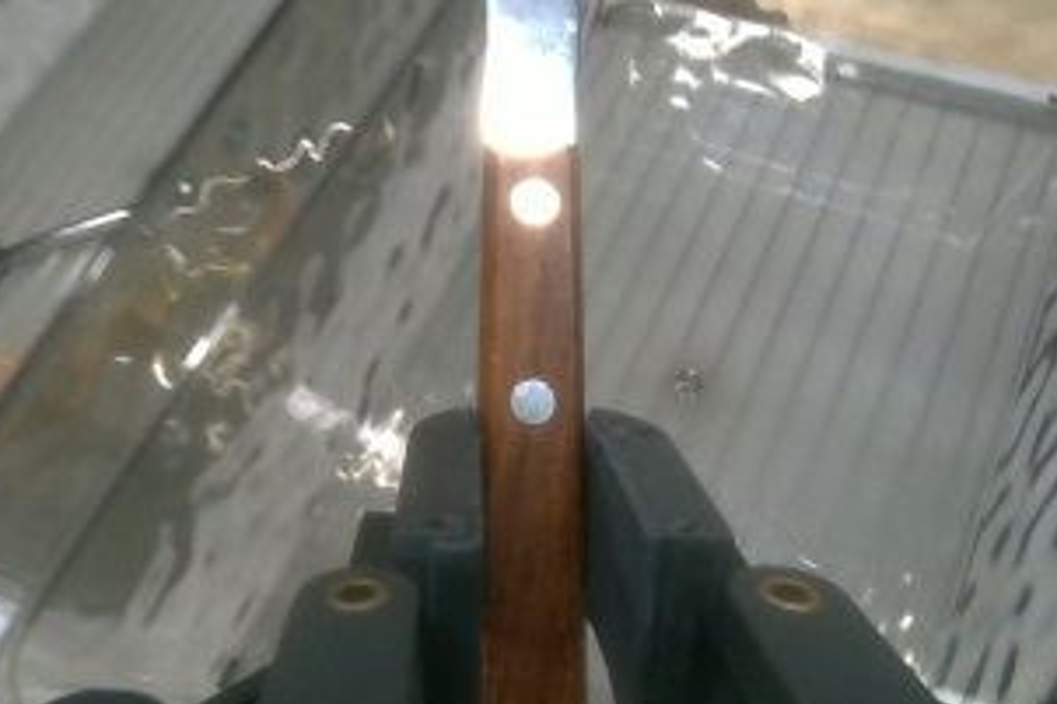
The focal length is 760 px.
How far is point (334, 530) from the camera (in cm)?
20.1
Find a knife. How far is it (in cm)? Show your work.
Position in the image: (530, 330)
Endpoints: (481, 420), (582, 420)
Size in pixels = 582 - 481 = 101 px
Physical size: about 1.2 cm
Depth = focal length * physical size / size in pixels = 760 * 1.2 / 101 = 9.0 cm
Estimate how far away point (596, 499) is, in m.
0.085
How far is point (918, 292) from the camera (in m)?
0.205
